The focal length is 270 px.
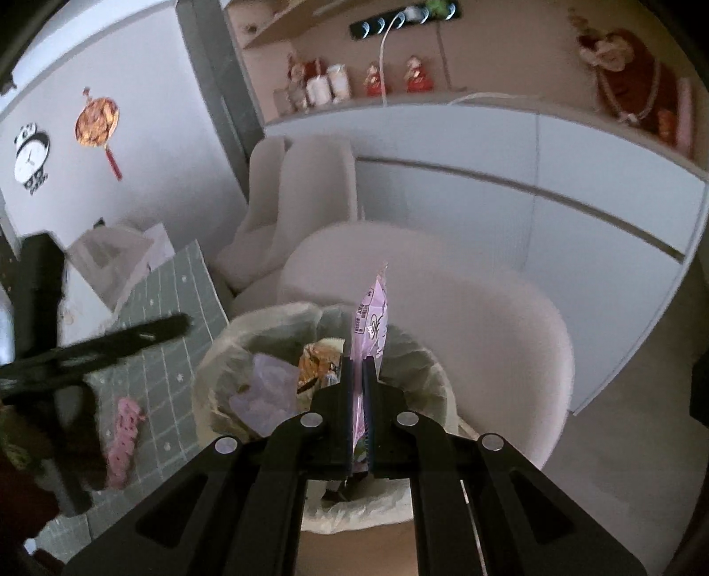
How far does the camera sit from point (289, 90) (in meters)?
1.041

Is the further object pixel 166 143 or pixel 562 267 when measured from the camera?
pixel 166 143

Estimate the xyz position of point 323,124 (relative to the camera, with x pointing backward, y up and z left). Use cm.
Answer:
(-86.0, 63.7, 11.8)

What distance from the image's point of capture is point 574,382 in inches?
27.08

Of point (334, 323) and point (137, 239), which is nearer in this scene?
point (334, 323)

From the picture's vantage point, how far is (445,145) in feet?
1.966

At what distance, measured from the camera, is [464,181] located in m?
0.633

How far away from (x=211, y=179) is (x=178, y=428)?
2.129 m

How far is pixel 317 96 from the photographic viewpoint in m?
0.943

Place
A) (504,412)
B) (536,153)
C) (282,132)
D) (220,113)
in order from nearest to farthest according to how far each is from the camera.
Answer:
(504,412) < (536,153) < (282,132) < (220,113)

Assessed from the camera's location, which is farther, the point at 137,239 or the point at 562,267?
the point at 137,239

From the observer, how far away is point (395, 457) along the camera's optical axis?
65 millimetres

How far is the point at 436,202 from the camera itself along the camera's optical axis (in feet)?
2.466

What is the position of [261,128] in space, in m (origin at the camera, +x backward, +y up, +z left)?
(-1.218, 0.917, 0.511)

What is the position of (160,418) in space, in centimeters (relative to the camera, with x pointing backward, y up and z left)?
(-28.5, -17.0, 27.4)

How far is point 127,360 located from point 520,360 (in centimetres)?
61.2

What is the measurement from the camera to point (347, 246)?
289 mm

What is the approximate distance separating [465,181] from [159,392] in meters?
0.799

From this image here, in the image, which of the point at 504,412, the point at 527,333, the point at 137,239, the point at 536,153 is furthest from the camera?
the point at 137,239

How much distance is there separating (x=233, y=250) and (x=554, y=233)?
1.369 m

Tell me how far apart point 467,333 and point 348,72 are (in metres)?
1.229

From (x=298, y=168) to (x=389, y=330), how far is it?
0.758 m

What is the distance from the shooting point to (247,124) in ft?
4.170
